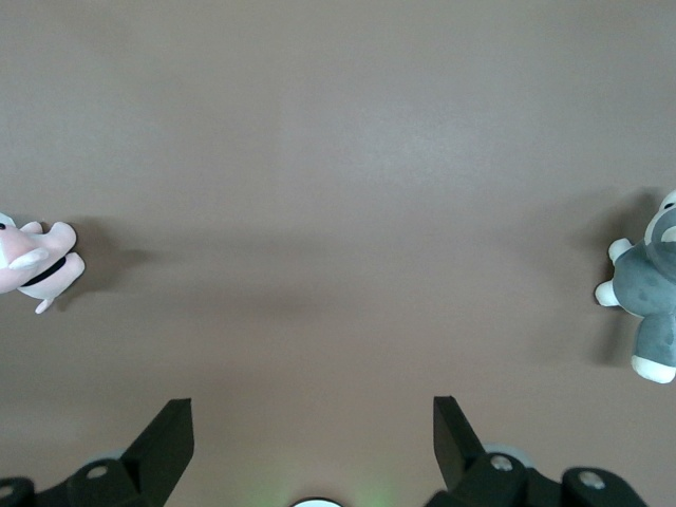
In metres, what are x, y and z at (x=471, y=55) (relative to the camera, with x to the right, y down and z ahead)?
(0.193, -0.295, 0.599)

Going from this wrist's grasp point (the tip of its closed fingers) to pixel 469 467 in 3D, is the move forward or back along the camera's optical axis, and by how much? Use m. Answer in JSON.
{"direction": "back", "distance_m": 0.052}

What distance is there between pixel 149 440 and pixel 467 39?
0.651 meters

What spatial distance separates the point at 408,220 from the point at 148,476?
0.563 meters

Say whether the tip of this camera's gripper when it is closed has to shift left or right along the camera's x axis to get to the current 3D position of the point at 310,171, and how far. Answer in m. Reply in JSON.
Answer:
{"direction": "left", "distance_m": 0.036}

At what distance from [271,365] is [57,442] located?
0.406 m

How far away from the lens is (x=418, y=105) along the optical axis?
0.612 metres

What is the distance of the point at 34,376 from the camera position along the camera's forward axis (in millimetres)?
688

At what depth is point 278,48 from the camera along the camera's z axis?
0.600 metres

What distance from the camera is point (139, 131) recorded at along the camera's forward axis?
62.0 centimetres

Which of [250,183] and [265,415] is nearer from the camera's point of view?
[250,183]

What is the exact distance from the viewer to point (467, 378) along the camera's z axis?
686 millimetres

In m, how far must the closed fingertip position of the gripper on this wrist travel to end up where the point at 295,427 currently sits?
0.591

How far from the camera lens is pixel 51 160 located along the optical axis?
627mm

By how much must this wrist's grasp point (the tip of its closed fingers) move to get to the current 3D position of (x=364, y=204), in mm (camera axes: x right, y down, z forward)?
(49, -139, 474)

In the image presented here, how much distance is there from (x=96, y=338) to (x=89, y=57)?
44.1cm

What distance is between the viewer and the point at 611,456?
709 mm

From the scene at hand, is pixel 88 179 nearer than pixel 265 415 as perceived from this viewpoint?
Yes

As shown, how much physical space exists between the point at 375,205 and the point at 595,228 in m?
0.350

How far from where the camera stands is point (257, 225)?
2.112 ft

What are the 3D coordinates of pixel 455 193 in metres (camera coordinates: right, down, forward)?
(0.179, -0.095, 0.634)

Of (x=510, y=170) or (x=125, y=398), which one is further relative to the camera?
(x=125, y=398)

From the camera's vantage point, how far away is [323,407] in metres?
0.695

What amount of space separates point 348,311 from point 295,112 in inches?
12.62

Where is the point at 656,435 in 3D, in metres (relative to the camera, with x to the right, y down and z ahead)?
(0.547, 0.313, 0.702)
